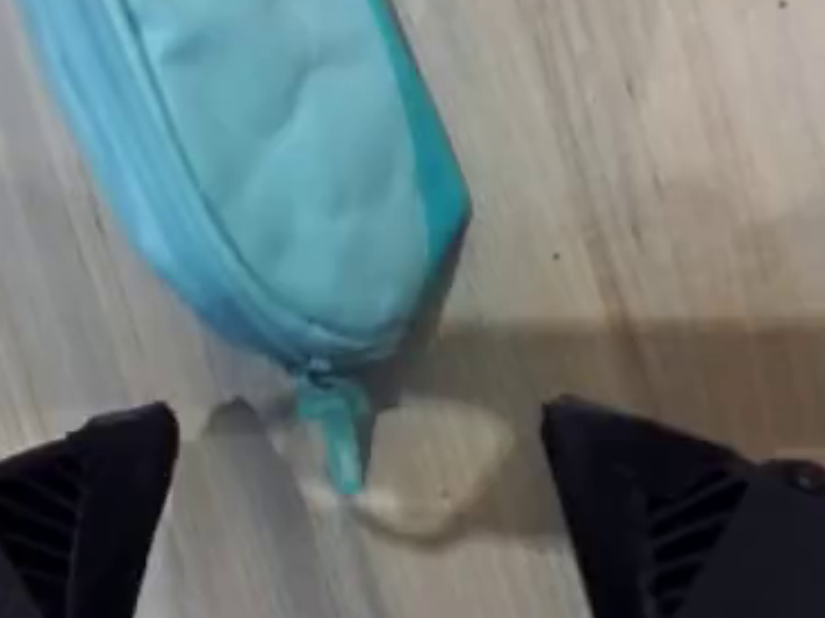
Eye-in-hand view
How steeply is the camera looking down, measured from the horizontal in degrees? 80
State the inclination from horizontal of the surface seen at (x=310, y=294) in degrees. 59
